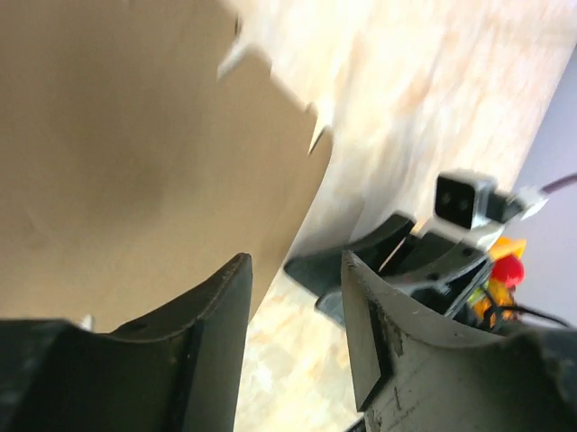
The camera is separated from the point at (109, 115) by 136 millimeters.
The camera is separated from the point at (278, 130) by 201 millimeters.
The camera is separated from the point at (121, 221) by 155 millimeters.
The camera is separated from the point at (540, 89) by 580 millimeters.
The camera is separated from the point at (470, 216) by 276 millimeters.
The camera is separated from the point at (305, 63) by 196 millimeters.
